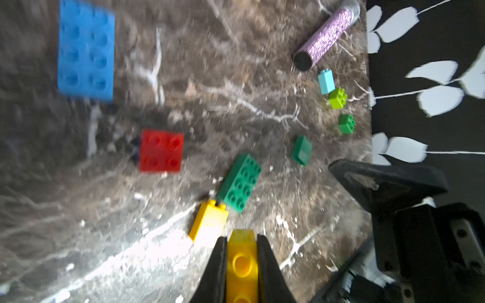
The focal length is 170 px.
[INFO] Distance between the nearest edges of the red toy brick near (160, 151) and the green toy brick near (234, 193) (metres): 0.069
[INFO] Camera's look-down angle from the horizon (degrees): 52
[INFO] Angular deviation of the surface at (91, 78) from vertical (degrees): 86
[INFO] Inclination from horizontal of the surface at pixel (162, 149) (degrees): 3
